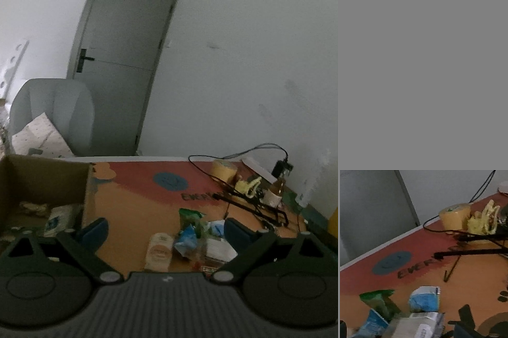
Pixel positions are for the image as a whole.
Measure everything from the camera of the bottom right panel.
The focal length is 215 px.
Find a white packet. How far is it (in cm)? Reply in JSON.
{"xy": [415, 331], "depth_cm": 24.4}
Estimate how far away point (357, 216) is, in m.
1.98
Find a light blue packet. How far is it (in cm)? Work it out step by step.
Position in the image: (425, 300)
Edges: (409, 299), (439, 299)
Size in pixels = 439 - 409 = 30 px
True size ≈ 4.4 cm
Depth = focal length * true size / size in pixels = 215 * 4.4 / 30 = 31.5 cm
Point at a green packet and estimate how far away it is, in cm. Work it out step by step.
Position in the image: (382, 301)
Edges: (374, 310), (391, 289)
Size in pixels = sqrt((391 - 374)^2 + (310 - 289)^2) = 27 px
True size ≈ 3.9 cm
Depth = focal length * true size / size in pixels = 215 * 3.9 / 27 = 31.1 cm
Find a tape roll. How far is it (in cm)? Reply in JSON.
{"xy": [454, 214], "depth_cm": 46.8}
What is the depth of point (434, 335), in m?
0.24
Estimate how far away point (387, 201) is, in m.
2.01
